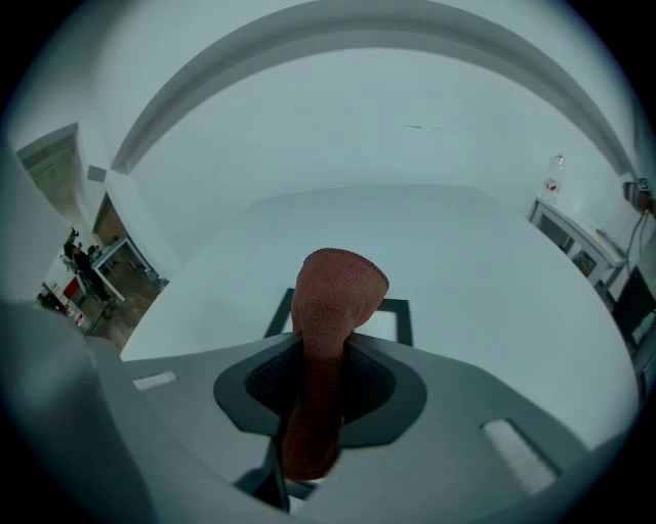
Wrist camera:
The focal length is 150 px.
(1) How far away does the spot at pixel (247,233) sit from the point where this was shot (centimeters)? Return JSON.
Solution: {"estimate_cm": 39.5}
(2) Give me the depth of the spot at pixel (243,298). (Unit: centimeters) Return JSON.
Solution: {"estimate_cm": 22.0}
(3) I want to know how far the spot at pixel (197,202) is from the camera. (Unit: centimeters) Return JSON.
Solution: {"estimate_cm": 82.8}
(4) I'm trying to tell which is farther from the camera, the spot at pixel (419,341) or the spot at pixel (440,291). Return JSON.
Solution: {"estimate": "spot at pixel (440,291)"}
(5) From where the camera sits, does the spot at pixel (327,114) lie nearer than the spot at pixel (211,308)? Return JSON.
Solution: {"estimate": false}
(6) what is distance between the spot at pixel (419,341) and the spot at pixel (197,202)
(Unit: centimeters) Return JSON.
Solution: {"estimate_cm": 128.5}
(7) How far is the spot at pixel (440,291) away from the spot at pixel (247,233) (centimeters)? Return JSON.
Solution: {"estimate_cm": 44.3}
